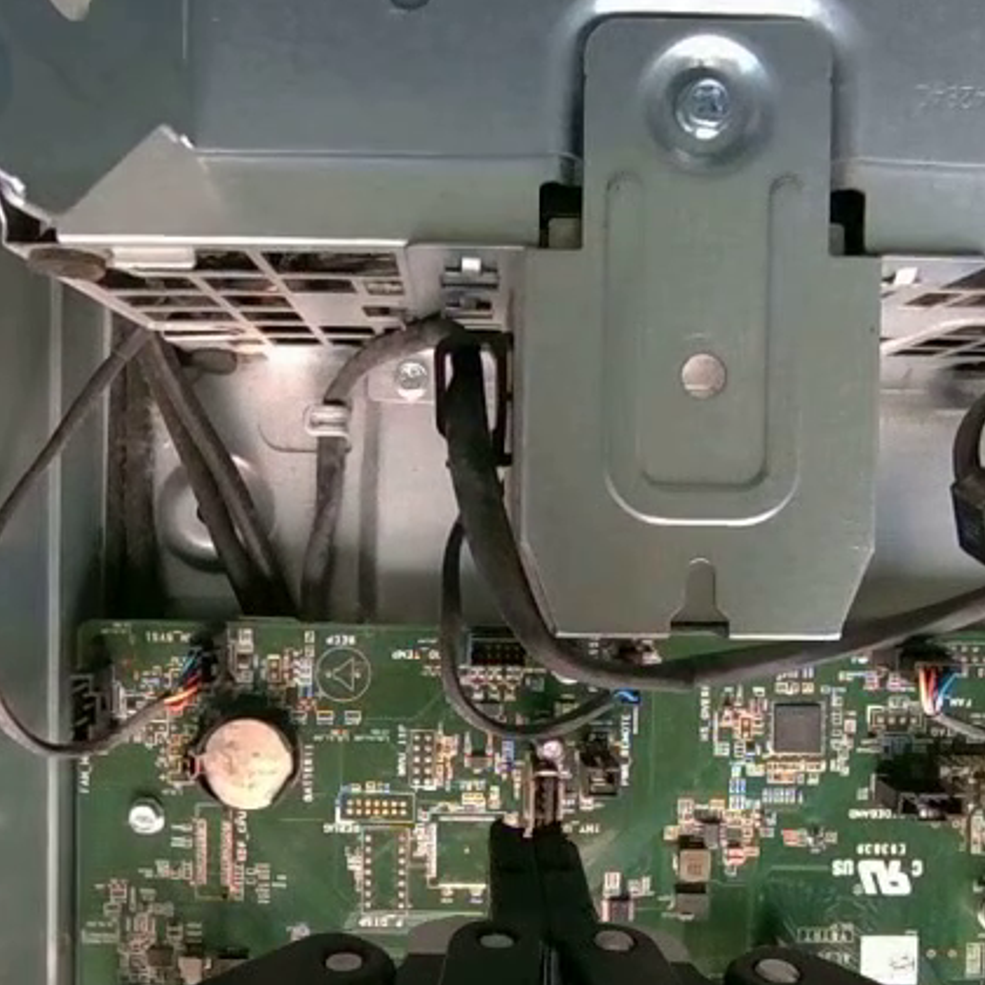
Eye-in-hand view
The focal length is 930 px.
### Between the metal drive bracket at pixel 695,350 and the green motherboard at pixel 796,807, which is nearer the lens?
metal drive bracket

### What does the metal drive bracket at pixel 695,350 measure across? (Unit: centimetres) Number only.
5

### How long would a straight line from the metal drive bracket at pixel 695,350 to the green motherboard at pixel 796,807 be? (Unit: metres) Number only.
0.13

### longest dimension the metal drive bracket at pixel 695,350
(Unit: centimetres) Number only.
8

